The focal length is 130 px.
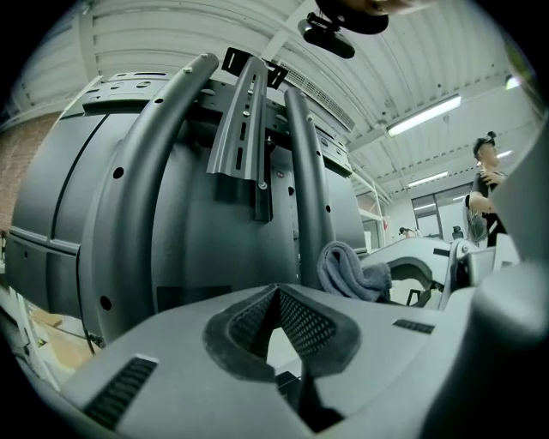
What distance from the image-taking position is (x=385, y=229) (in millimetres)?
1620

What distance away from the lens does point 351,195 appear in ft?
1.565

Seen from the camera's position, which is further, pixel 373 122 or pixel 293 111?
pixel 373 122

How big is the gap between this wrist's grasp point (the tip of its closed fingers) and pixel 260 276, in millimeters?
85

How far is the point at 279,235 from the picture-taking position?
0.720 feet

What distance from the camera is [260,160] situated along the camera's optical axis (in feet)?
0.588

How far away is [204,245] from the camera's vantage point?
0.515ft

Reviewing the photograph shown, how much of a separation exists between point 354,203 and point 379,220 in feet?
4.682

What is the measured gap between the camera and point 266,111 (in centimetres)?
21.9

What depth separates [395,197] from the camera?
3.424 m

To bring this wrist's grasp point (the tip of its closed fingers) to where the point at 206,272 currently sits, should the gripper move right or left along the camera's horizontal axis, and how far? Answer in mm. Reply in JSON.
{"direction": "left", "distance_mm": 97}

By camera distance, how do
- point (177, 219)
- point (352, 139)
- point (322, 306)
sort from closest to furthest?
point (322, 306), point (177, 219), point (352, 139)

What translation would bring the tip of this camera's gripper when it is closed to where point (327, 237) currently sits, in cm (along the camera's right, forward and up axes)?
(5.5, 4.2, 3.2)

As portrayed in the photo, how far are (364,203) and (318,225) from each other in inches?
98.00

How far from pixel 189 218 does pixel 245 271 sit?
10.7cm

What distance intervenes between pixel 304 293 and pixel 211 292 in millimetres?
121

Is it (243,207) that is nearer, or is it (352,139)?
(243,207)

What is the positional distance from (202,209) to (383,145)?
2973 mm

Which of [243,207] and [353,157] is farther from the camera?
[353,157]

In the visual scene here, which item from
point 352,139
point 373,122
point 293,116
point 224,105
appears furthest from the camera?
point 352,139

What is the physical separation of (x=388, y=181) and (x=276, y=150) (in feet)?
12.640

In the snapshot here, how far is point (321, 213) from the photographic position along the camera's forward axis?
0.516ft

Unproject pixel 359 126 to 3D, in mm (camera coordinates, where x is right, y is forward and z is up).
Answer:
(1285, 1514, 1441)

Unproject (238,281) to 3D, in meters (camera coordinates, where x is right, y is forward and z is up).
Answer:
(-0.051, 0.166, -0.085)

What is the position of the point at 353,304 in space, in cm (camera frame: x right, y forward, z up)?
(4.7, 6.3, -5.1)

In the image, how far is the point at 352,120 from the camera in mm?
1266

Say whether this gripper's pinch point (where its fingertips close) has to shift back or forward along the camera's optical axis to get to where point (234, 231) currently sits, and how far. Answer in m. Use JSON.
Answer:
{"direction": "forward", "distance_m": 0.073}
